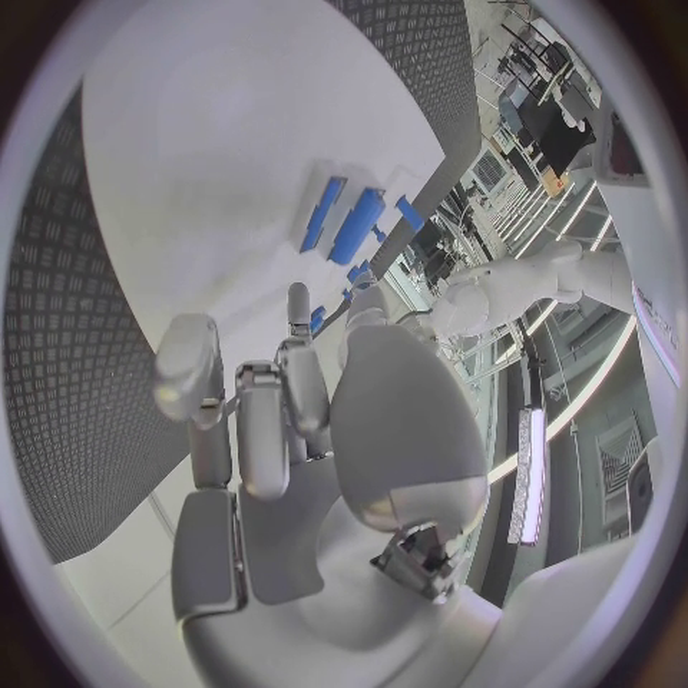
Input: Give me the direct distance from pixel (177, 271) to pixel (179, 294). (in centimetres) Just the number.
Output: 1.6
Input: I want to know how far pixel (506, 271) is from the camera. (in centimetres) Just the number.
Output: 29.2
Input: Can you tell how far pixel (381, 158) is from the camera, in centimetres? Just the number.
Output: 13.8
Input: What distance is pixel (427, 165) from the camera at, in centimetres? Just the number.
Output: 21.9
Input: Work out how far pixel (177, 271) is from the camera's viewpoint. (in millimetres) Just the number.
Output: 77
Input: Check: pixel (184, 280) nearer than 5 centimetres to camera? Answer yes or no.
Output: no
